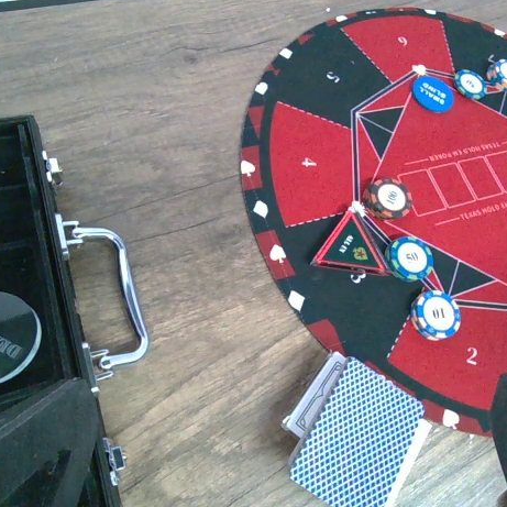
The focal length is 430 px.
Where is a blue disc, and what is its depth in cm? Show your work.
Location: (434, 92)
Opposite edges: (412, 83), (452, 103)
Apparent span = √((452 − 412)² + (103 − 83)²) = 45 px
Actual span ≈ 4.9 cm
Depth = focal length × actual span / apparent span = 430 × 4.9 / 45 = 46.8 cm
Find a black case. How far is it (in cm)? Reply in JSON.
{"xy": [0, 221], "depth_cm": 31.0}
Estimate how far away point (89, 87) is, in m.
0.381
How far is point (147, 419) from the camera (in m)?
0.290
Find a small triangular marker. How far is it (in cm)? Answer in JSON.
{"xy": [352, 243], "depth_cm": 37.1}
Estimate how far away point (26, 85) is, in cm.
36.8
